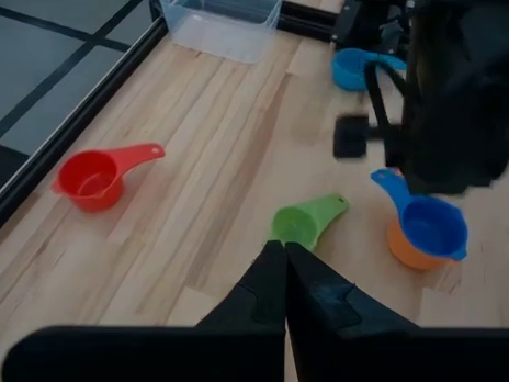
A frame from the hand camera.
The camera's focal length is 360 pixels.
(1) How far is the dark blue measuring cup located at (431, 220) from my fingertips?
(a) 409mm
(b) 256mm
(c) 100mm
(d) 160mm
Solution: (a) 409mm
(2) how far do I still have to push forward to be even with the green cup located at (302, 220)
(a) 148mm
(b) 68mm
(c) 31mm
(d) 323mm
Solution: (d) 323mm
(3) In which direction and by how much should the end effector translate sideways to align with the light blue handle located at (384, 177)?
(a) left 153mm
(b) right 153mm
Solution: (b) right 153mm
(4) hmm, the green cup located at (302, 220)... left of my hand or right?
(a) left
(b) right
Solution: (b) right
(5) What is the remaining forward travel for the fingers to reach the light blue handle located at (384, 177)?
(a) 699mm
(b) 84mm
(c) 170mm
(d) 345mm
Solution: (d) 345mm
(6) For alignment with the red cup located at (90, 177), is a rightward move of the end effector required?
(a) Yes
(b) No
Solution: (b) No
(7) If the gripper moves 600mm in the direction it points, is it still short of the red cup located at (90, 177), or not?
(a) Yes
(b) No
Solution: (b) No
